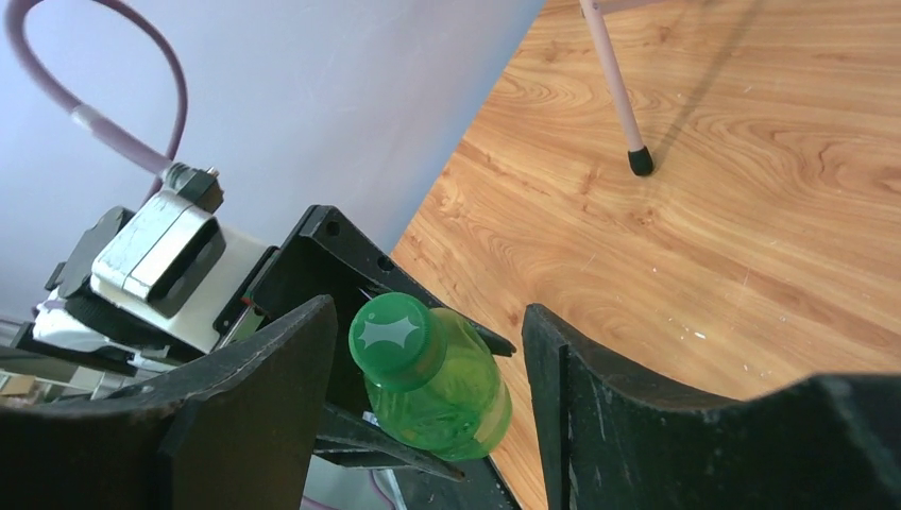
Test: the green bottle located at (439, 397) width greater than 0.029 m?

Yes

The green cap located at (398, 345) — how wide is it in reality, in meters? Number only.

0.028

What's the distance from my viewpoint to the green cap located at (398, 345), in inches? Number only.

5.8

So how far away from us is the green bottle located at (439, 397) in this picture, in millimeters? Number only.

166

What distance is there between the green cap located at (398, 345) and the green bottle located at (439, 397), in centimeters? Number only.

3.2

